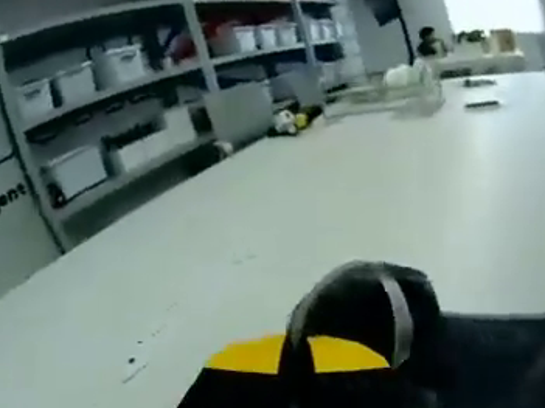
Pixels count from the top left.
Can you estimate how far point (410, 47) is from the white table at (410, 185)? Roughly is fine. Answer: 182 centimeters.
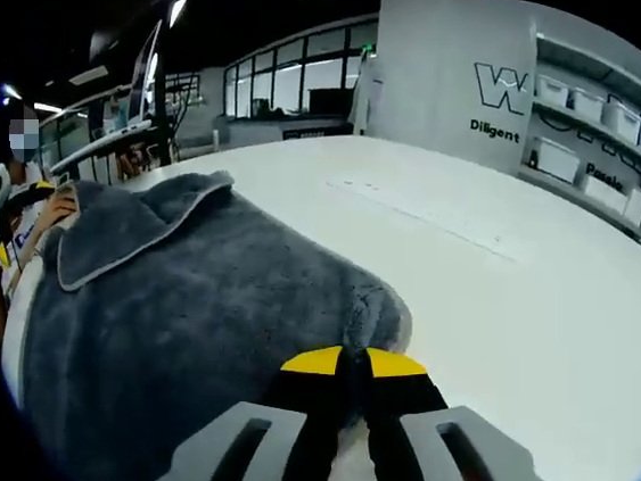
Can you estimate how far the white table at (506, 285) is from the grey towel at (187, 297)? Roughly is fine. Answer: 25 centimeters.
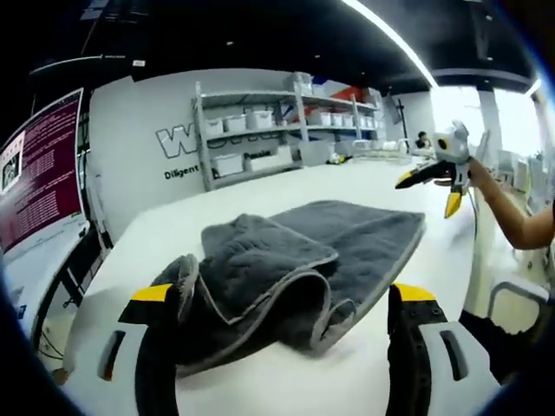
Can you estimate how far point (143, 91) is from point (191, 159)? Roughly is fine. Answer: 145 centimeters.
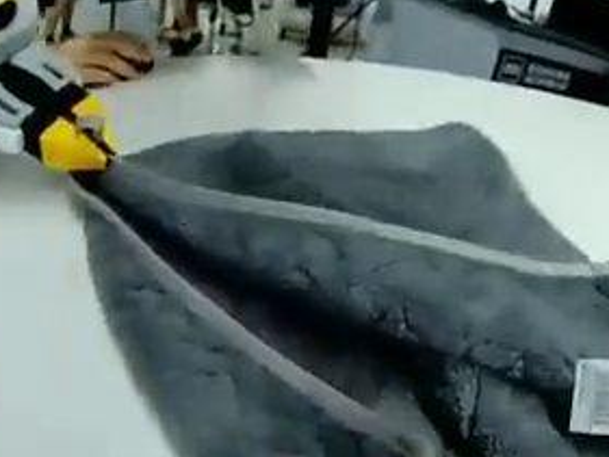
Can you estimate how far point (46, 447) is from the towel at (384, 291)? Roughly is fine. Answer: 16 centimeters.
